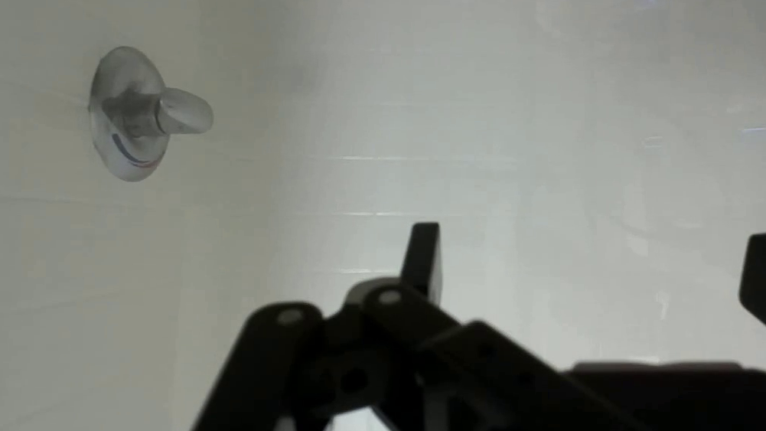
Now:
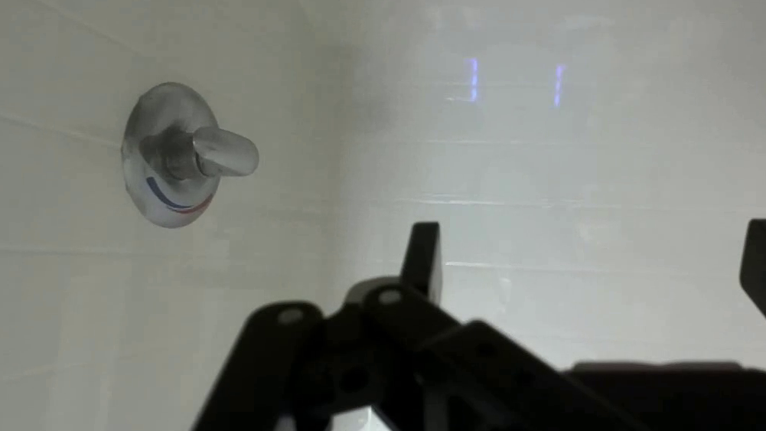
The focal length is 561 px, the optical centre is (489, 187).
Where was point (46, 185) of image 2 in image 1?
[30, 140]
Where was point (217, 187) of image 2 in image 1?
[167, 145]
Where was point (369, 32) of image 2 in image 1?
[295, 0]
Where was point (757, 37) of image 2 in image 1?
[636, 16]
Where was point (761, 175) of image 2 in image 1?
[639, 130]
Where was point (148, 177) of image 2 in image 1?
[113, 134]
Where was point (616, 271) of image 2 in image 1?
[525, 213]
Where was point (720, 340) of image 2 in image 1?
[608, 264]
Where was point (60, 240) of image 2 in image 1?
[44, 190]
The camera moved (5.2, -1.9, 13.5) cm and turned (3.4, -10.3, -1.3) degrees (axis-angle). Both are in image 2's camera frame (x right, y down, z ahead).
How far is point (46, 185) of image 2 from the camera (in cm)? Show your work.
Match in image 1: (30, 140)
Lens distortion: small
Without the rotation = (30, 140) rotated by (-3.4, 10.3, 1.3) degrees = (180, 169)
Disparity in x = 180 - 46 = 134 px
Pixels from centre = 180 - 489 = -309 px
Depth = (focal length * move right - pixels from centre * move ahead) / disparity = (561 * 5.2 - (-309) * 13.5) / 134 = (2917.2 - (-4171.5)) / 134 = 7088.7 / 134 = 52.9 cm
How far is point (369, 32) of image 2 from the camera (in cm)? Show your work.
Match in image 1: (295, 0)
Lens distortion: small
Without the rotation = (295, 0) rotated by (-3.4, 10.3, 1.3) degrees = (408, 41)
Disparity in x = 408 - 369 = 39 px
Pixels from centre = 408 - 489 = -81 px
Depth = (focal length * move right - pixels from centre * move ahead) / disparity = (561 * 5.2 - (-81) * 13.5) / 39 = (2917.2 - (-1093.5)) / 39 = 4010.7 / 39 = 102.8 cm
